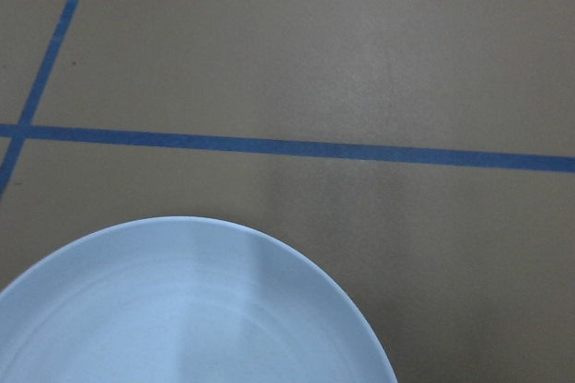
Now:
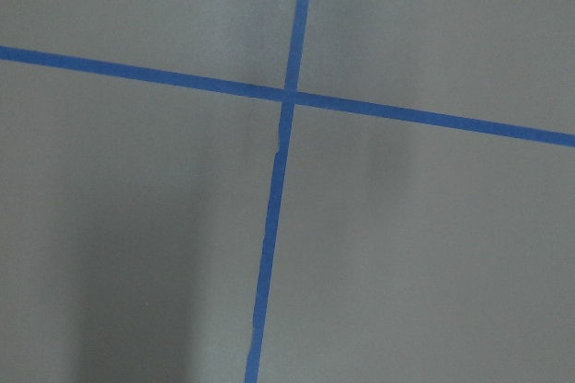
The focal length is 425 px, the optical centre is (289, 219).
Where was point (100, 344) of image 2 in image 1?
out of view
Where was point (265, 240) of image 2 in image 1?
out of view
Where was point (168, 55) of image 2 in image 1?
[491, 132]
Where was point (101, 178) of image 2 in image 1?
[426, 293]
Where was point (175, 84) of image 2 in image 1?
[506, 164]
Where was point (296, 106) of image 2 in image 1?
out of view
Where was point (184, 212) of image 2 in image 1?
[557, 340]
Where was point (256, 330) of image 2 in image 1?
out of view
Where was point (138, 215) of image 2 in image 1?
[488, 348]
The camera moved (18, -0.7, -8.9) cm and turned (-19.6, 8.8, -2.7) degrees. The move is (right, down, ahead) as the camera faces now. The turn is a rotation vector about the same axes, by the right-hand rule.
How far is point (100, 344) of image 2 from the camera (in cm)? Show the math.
In image 1: out of view, so can't triangulate
Depth ≈ 32.4 cm
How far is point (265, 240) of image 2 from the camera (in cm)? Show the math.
In image 1: out of view, so can't triangulate
Depth ≈ 33.3 cm
